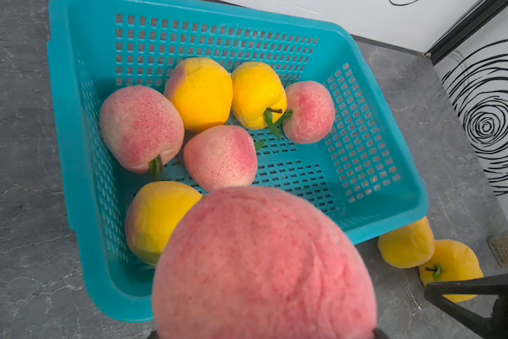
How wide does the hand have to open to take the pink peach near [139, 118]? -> 7 cm
